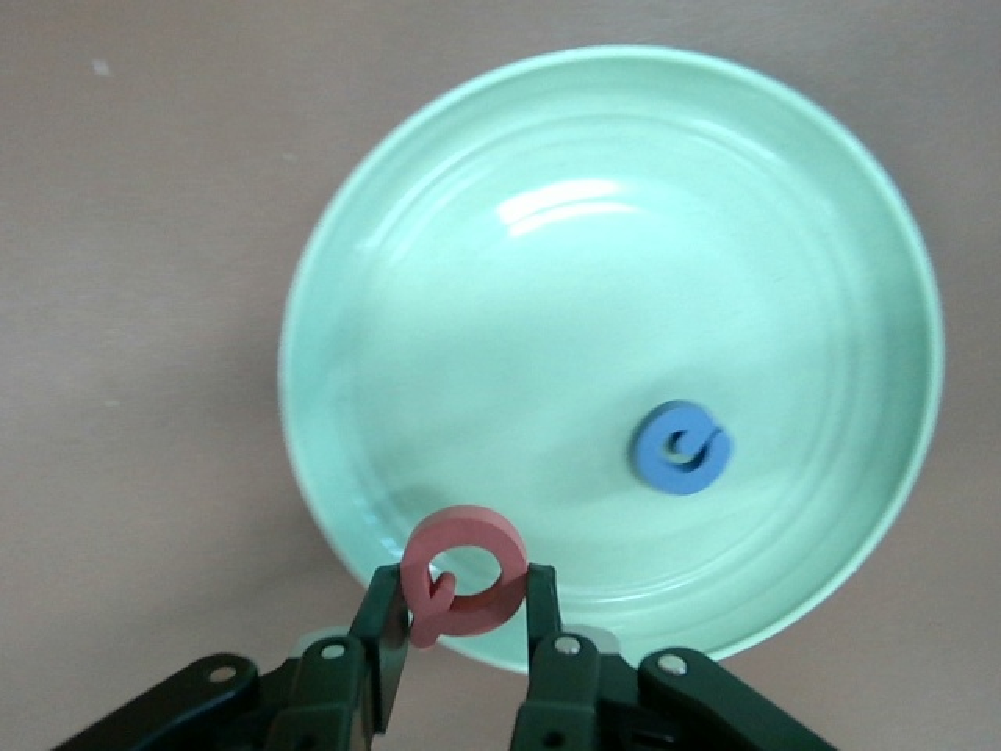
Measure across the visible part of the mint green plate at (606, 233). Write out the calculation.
True size ≈ 19.3 cm
Opposite edges: (307, 249), (930, 436)
Apparent size = √((930 − 307)² + (436 − 249)²) = 650 px
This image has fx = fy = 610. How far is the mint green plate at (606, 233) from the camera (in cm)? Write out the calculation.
Distance = focal length × true size ÷ apparent size = 610 × 19.3 ÷ 650 = 18.1 cm
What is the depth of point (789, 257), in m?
0.191
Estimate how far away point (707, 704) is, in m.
0.097
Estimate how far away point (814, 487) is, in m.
0.206
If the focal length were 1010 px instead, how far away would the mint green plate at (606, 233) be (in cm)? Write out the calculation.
Distance = focal length × true size ÷ apparent size = 1010 × 19.3 ÷ 650 = 30.0 cm
